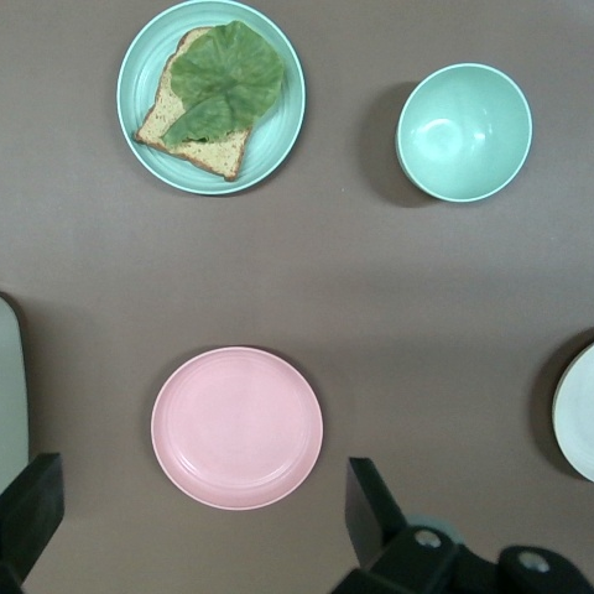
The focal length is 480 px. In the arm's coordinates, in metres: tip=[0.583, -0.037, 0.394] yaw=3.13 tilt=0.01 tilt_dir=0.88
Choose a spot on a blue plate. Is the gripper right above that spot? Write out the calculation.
Blue plate: pixel (274, 136)
Where the gripper would land: (229, 322)
Offset right in the image ≈ 0.053 m
Offset up in the image ≈ 0.205 m
Image right, in the arm's axes = (cos(yaw), sin(yaw)) = (cos(3.13), sin(3.13)) = (-1.000, 0.012)
Image up, in the arm's axes = (-sin(yaw), cos(yaw)) = (-0.012, -1.000)
Move = offset right * image right + offset up * image up = 0.053 * (-1.000, 0.012) + 0.205 * (-0.012, -1.000) = (-0.055, -0.204) m
Goal = tip + move = (0.583, -0.037) + (-0.055, -0.204) = (0.528, -0.241) m
Distance to move = sqrt((-0.055)^2 + (-0.204)^2) = 0.211 m
Lined up (within 0.02 m)? 0.211 >= 0.02, so no
